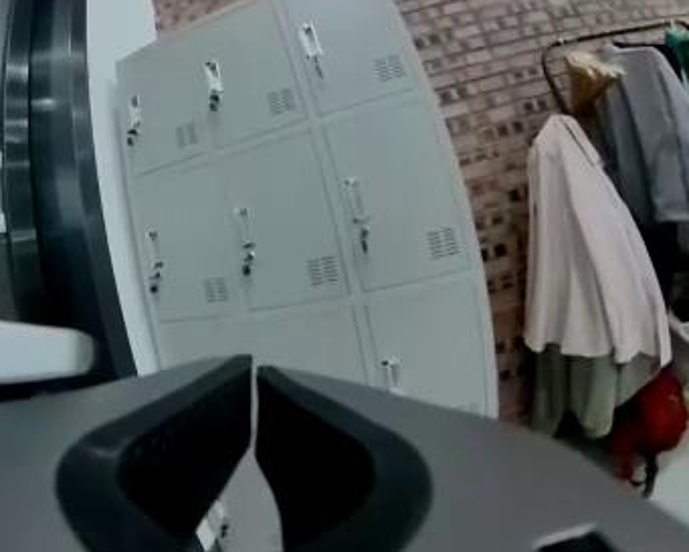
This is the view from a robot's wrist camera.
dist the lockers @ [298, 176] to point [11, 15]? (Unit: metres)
roughly 1.150 metres

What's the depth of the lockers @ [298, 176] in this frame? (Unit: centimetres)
Close to 71.3 centimetres.

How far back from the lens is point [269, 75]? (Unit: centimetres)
Around 66.6 centimetres.

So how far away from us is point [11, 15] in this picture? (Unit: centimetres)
The depth is 35.6 centimetres.

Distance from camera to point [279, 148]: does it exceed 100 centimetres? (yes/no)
No.

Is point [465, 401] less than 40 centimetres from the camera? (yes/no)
No.

